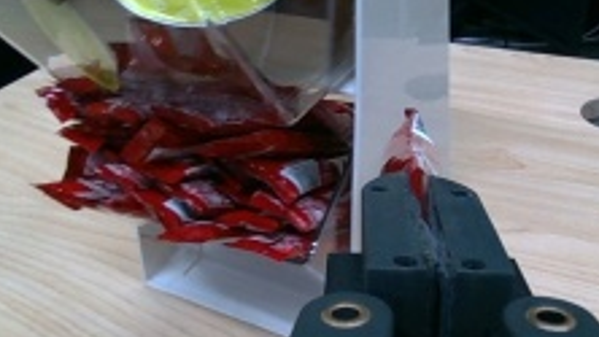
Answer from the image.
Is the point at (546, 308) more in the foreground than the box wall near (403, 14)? yes
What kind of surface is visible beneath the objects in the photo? The objects are on a light-coloured surface with a wood grain appearance.
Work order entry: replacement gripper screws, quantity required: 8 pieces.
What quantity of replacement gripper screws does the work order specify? 8 pieces
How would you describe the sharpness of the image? The image is somewhat blurry and low in resolution, with little fine detail.
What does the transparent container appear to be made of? Clear plastic or acrylic
